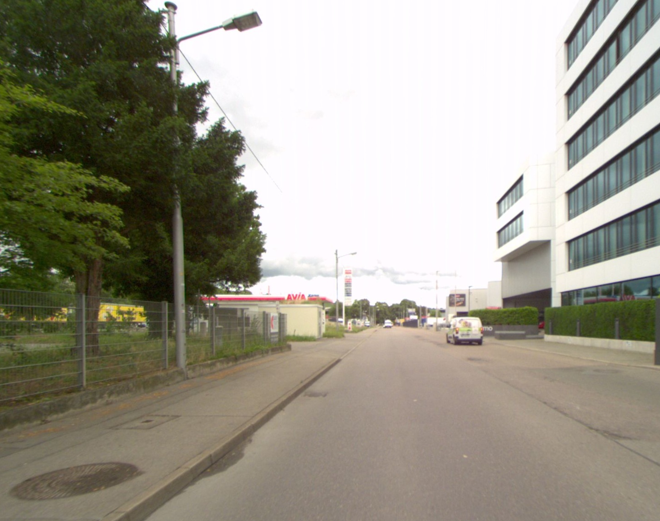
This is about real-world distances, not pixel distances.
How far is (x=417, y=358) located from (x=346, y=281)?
2038 inches

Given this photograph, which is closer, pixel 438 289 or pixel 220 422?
pixel 220 422

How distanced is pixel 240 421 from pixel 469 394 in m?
4.70

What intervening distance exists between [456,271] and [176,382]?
140ft

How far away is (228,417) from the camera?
279 inches

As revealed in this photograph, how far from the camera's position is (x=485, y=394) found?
8.27m

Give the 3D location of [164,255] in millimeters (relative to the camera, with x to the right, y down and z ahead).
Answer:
(-5726, -59, 16845)

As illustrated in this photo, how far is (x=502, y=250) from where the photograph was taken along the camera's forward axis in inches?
1745

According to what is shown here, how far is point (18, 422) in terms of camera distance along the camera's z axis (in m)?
5.93

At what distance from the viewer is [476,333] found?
23221mm

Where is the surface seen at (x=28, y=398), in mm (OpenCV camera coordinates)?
(-4547, 2209, 7249)

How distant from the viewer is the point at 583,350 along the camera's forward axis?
17.0 metres

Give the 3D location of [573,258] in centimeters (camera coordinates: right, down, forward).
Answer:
(1744, -29, 2731)

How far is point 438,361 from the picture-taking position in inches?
593

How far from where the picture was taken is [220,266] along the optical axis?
18964 millimetres

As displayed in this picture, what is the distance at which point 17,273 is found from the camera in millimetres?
7324

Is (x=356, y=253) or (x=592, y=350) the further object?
(x=356, y=253)

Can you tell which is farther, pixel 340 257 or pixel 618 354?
pixel 340 257

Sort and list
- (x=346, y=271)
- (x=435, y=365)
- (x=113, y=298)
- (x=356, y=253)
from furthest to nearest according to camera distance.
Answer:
1. (x=346, y=271)
2. (x=356, y=253)
3. (x=113, y=298)
4. (x=435, y=365)

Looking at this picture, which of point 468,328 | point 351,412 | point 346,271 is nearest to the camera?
point 351,412

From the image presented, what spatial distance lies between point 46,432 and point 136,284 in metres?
13.6

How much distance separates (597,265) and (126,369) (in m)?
24.5

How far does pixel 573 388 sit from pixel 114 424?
8.82 metres
